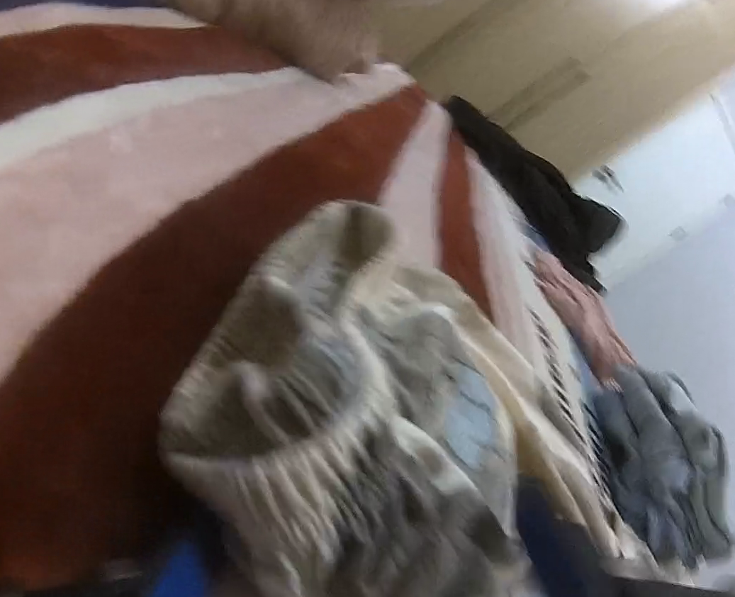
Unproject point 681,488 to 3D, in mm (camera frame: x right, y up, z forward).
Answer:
(296, -164, 299)

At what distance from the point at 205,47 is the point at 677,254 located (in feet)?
10.235

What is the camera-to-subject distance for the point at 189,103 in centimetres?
21.1

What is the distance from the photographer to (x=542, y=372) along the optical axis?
0.390 m

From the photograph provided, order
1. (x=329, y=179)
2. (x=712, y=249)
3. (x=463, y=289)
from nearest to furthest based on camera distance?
(x=329, y=179)
(x=463, y=289)
(x=712, y=249)

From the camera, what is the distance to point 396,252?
0.145m

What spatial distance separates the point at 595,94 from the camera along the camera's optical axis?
5.448ft

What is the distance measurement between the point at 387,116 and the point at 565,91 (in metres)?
1.602

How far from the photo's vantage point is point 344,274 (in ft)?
0.438

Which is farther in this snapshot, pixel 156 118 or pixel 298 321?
pixel 156 118

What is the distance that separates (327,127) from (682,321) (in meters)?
2.589

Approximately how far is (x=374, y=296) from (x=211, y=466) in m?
0.080

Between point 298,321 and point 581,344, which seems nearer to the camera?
point 298,321

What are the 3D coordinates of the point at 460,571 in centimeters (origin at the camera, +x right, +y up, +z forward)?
(2.1, -6.0, 8.1)

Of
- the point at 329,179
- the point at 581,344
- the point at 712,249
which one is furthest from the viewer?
the point at 712,249

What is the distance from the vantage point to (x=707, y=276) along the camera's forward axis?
6.960 feet

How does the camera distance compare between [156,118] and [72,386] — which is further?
[156,118]

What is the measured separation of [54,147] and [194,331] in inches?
3.63

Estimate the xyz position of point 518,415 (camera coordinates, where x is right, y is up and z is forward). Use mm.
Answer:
(72, -54, 192)

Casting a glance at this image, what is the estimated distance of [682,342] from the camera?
1997mm

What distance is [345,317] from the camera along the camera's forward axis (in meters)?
0.114

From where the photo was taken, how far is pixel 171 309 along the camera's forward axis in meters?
0.126

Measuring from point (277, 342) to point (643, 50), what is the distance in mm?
2235
